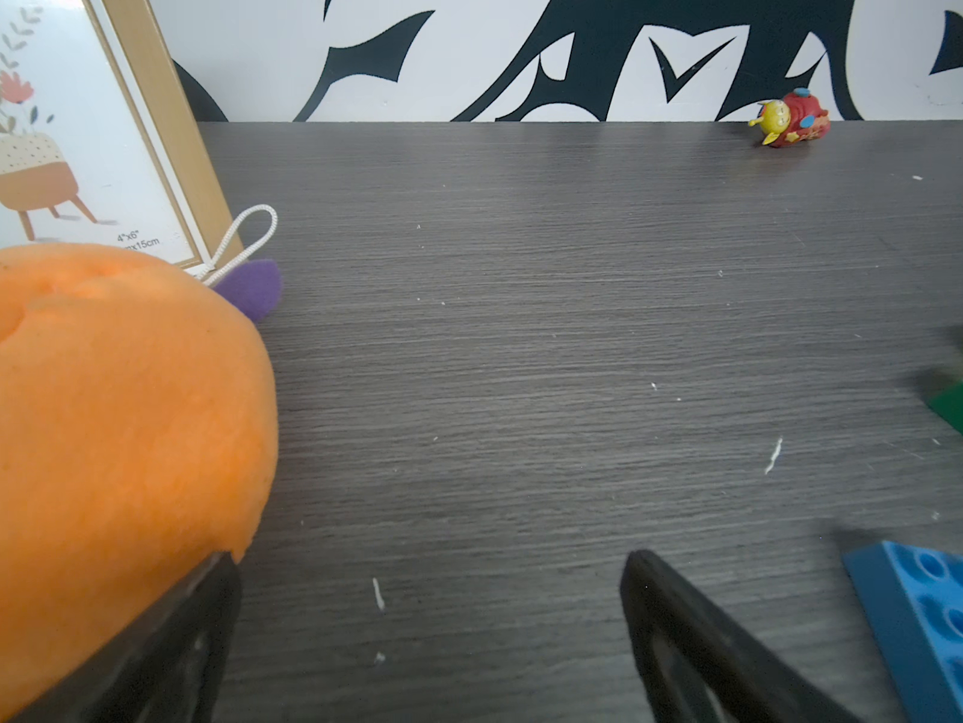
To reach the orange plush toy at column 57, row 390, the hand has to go left.
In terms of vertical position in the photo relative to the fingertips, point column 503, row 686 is further down.
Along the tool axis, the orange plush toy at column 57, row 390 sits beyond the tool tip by 1.5 cm.
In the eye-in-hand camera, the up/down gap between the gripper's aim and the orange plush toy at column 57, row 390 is 3.9 cm up.
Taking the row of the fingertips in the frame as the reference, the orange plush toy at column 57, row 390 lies above it.
